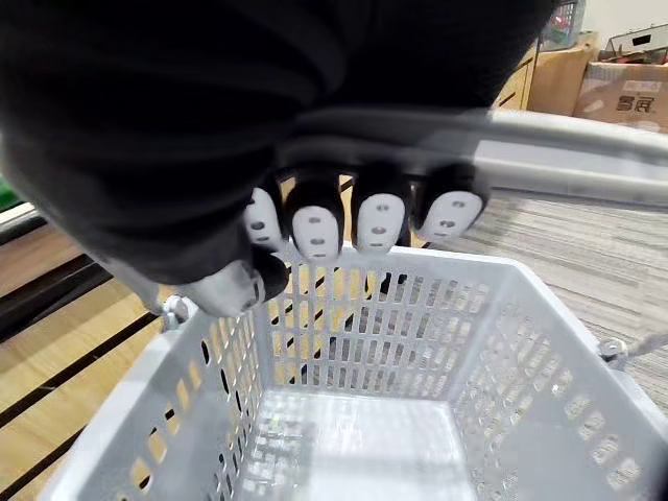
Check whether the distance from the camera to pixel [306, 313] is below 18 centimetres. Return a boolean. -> False
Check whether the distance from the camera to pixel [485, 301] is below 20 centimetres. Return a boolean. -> False
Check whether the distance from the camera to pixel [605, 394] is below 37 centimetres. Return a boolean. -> True
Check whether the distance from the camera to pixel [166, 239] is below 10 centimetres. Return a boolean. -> True
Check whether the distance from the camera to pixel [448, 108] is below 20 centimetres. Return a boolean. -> True
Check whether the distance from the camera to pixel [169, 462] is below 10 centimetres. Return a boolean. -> False
